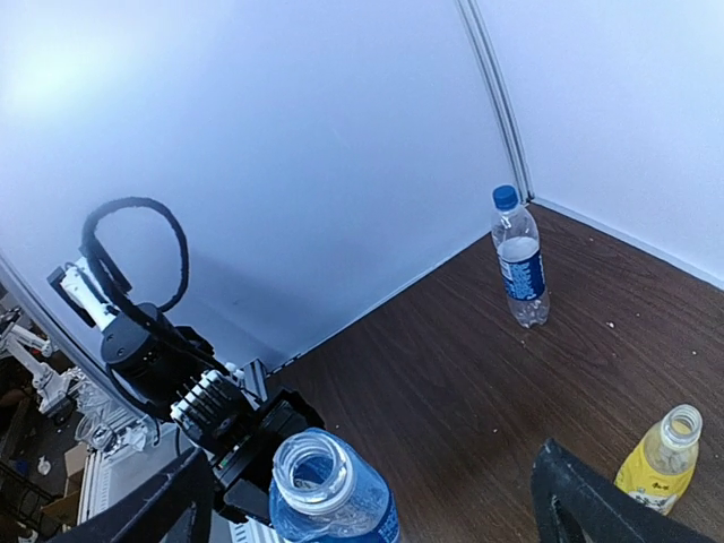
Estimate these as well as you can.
<question>If a function returns true when its first argument is nearer the camera, does `check(the yellow bottle at column 654, row 475, the blue cap at column 503, row 195)` return true?</question>
<answer>Yes</answer>
<question>Passing an item from the spot of the blue cap at column 503, row 195 to the spot of the yellow bottle at column 654, row 475, which image direction does it move: left or right?</question>
<answer>Right</answer>
<question>If the blue cap at column 503, row 195 and the yellow bottle at column 654, row 475 swapped places, which way would the yellow bottle at column 654, row 475 have to move across the image, right or left?</question>
<answer>Left</answer>
